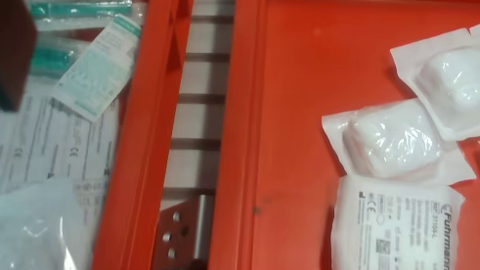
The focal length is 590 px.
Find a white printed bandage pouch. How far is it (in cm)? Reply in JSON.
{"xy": [395, 228], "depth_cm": 35.9}
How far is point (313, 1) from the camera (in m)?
0.493
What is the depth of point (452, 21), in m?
0.479
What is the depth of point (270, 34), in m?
0.476
